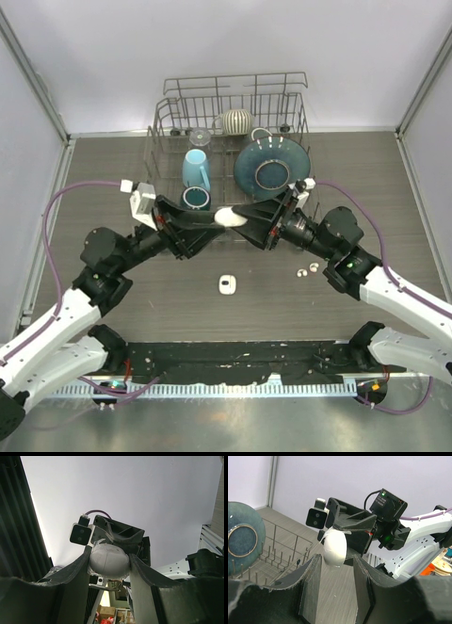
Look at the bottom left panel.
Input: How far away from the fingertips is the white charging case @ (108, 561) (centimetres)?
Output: Approx. 2.3 centimeters
